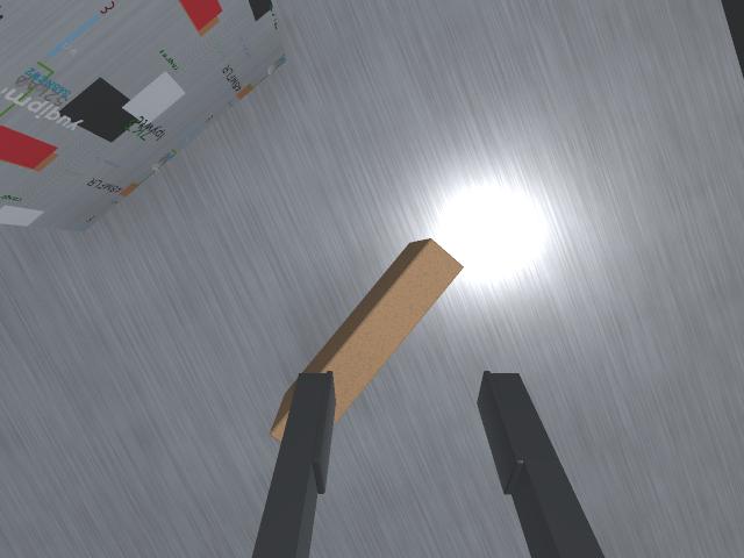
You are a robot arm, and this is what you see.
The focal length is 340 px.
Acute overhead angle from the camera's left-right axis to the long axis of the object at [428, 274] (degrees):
50°
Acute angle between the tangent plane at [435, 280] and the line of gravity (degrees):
90°
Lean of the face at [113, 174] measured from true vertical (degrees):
0°
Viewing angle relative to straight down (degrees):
7°
